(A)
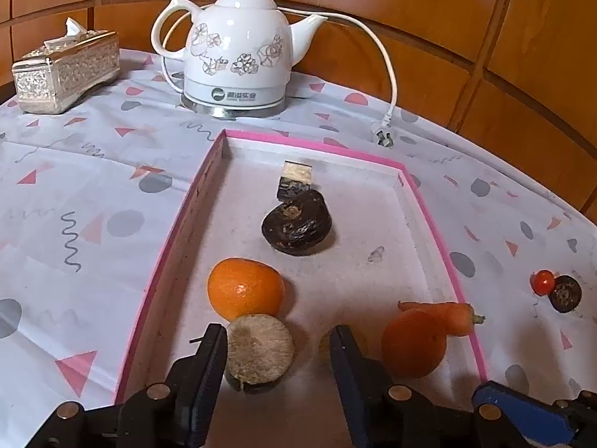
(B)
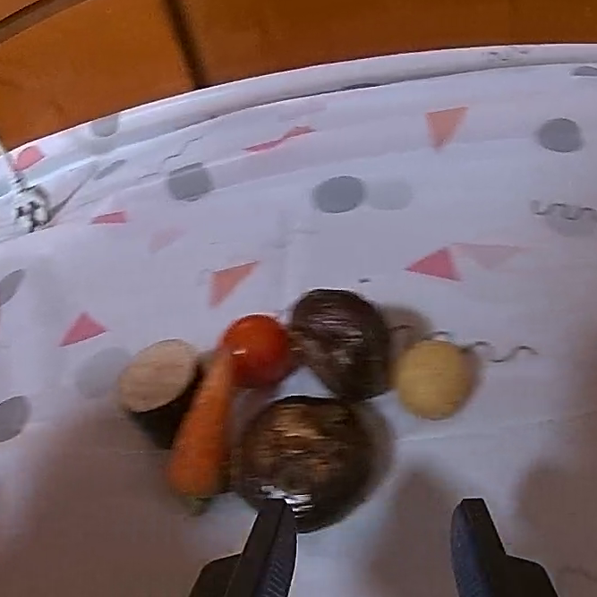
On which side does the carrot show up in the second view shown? left
